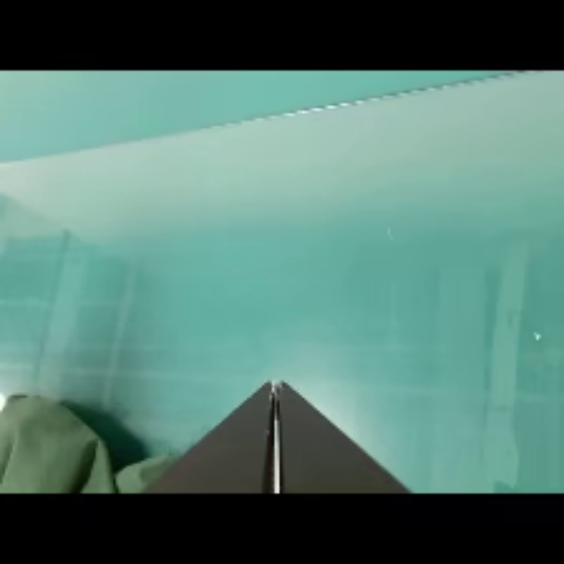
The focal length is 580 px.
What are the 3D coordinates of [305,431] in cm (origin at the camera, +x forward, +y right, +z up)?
(12.9, 1.4, -2.7)

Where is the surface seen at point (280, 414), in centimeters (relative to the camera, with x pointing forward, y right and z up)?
(14.2, 0.9, -2.5)

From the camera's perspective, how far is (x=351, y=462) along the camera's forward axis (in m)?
0.114

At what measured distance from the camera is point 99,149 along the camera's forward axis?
0.721 m

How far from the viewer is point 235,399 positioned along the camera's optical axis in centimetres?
54.6

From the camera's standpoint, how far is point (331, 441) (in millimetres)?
124

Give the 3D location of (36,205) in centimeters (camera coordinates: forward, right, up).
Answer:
(73.9, -26.6, 13.8)

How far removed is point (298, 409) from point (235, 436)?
24 mm

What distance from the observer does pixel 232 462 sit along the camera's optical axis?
115 millimetres

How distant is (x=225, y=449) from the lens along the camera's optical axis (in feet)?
0.397

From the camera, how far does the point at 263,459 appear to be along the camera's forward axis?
0.437ft

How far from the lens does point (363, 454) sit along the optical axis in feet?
0.382

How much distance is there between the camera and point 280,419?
0.459ft
